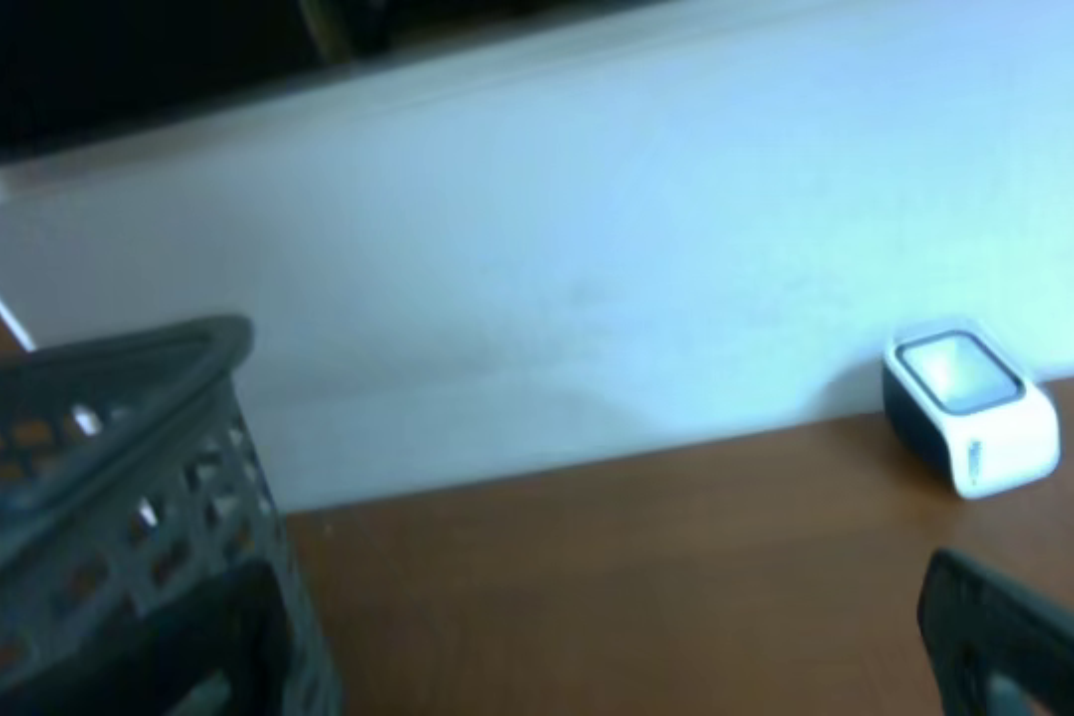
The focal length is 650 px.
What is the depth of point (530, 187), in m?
0.543
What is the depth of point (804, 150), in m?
0.528
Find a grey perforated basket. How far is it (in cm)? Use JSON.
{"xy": [120, 498], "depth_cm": 25.0}
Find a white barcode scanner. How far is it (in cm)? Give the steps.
Location: (969, 408)
Edges: (895, 338), (1035, 478)
Apparent size = sqrt((1035 - 895)^2 + (478 - 338)^2) = 198 px
Real size: about 15.1 cm
Distance = focal length * real size / apparent size = 650 * 15.1 / 198 = 49.6 cm
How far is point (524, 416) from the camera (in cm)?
64.2
